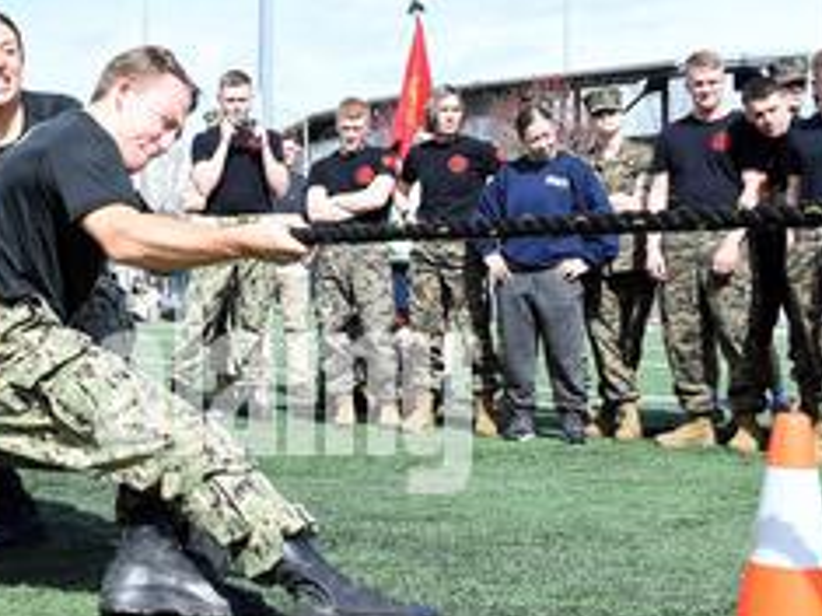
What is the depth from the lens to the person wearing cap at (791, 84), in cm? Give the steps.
Edges: (794, 55), (794, 116)
True span parallel to the image plane ~ 33.0 cm
Span in the image = 116 - 55 = 61 px
Focal length ~ 1680 px
Depth = focal length * true span / span in the image = 1680 * 33.0 / 61 = 908.9 cm
